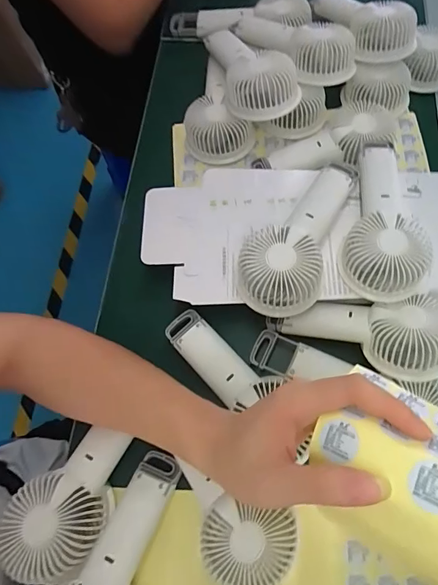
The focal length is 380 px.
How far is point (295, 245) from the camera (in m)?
0.363
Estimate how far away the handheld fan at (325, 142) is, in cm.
45.8
